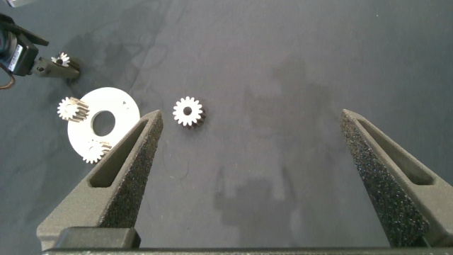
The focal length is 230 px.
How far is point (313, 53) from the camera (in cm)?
41.3
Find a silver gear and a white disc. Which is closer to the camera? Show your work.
Silver gear: pixel (98, 148), depth: about 38.6 cm
White disc: pixel (107, 99), depth: about 42.8 cm
Compare the depths: 38.6 < 42.8
Closer: silver gear
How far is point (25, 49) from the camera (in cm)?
34.6
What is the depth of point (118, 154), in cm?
9.2
